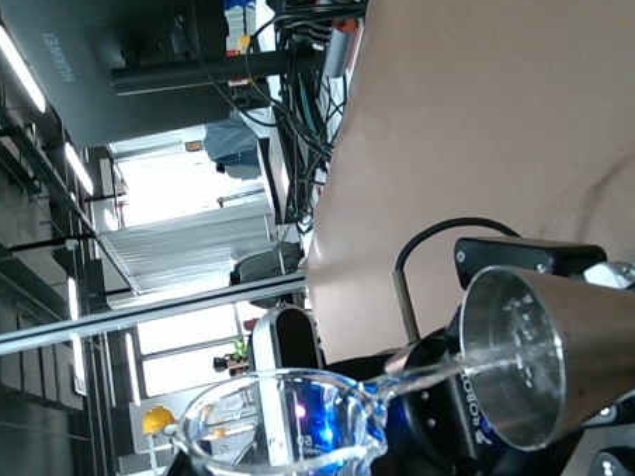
### Of the spot at pixel (509, 409) and the spot at pixel (380, 25), which is a longer way from the camera?
the spot at pixel (380, 25)

### Between the spot at pixel (380, 25) and the spot at pixel (385, 250), how far is it? Round it.
27 cm

### Report the point-to-point distance between the spot at pixel (617, 302) and the spot at pixel (121, 63). Round it.
91 cm

### Which one is more in the foreground, the spot at pixel (121, 63) or the spot at pixel (482, 214)?
the spot at pixel (482, 214)

### Of the spot at pixel (385, 250) and the spot at pixel (617, 302), which sits deeper in the scene?
the spot at pixel (385, 250)

